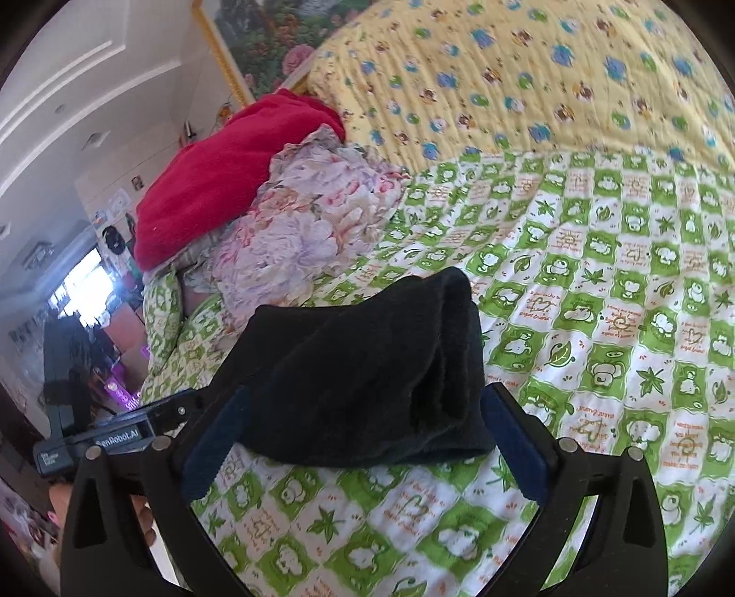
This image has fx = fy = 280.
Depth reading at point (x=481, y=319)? 23.6 centimeters
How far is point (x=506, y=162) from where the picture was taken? 35.2 centimeters
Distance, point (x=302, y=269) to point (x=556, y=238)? 36.0 centimeters
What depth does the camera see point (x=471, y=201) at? 37.5 centimeters
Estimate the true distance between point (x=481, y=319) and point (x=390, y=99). 42.3 centimeters
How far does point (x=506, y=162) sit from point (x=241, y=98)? 131.1 centimeters
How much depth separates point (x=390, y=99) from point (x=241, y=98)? 60.2 centimeters
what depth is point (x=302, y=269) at 43.9 centimeters
